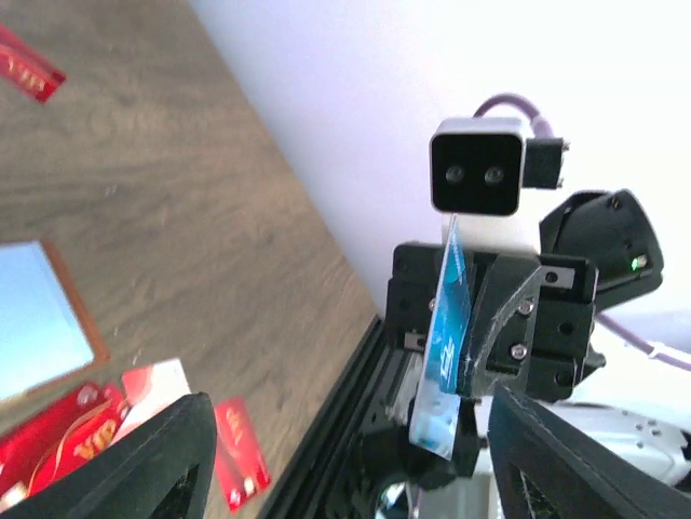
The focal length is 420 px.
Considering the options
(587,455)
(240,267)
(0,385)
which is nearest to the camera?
(587,455)

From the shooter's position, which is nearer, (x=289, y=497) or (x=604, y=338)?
(x=604, y=338)

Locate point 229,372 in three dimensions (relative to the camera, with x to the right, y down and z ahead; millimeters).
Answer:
(-116, 105, 407)

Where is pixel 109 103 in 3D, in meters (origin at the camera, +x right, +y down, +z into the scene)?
(-0.247, -0.164, 0.431)

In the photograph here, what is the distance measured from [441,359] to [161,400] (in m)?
0.28

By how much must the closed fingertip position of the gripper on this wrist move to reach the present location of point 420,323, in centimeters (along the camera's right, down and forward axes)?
(3.8, -0.2, 13.5)

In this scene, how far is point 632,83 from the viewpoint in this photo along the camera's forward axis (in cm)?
55.5

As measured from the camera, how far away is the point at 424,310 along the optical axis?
22.7cm

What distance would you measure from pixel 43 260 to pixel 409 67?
0.54 m

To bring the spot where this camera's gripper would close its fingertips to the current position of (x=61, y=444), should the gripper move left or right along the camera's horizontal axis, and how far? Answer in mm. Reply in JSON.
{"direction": "left", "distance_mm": 186}

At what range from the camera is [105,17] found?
18.96 inches

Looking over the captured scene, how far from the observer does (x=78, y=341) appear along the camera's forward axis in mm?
297

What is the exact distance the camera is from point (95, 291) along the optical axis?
1.092 feet

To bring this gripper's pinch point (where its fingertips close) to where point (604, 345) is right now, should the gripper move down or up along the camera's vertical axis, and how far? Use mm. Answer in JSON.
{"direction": "down", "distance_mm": 30}

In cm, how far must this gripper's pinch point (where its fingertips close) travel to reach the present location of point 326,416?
42.4

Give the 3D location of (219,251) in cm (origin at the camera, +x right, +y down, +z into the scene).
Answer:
(-14.4, -1.3, 46.9)

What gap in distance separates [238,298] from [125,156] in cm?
18.2

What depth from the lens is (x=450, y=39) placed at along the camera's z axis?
604 mm

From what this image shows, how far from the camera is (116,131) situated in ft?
1.38

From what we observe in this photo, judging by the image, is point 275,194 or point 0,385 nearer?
point 0,385

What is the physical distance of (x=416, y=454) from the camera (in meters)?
0.44

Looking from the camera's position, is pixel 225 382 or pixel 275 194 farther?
pixel 275 194

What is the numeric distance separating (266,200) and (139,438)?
53.6 centimetres

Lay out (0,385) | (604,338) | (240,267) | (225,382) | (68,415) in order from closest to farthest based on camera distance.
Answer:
1. (0,385)
2. (68,415)
3. (604,338)
4. (225,382)
5. (240,267)

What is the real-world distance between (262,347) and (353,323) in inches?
7.94

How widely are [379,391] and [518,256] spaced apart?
44.8 cm

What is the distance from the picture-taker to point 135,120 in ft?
1.48
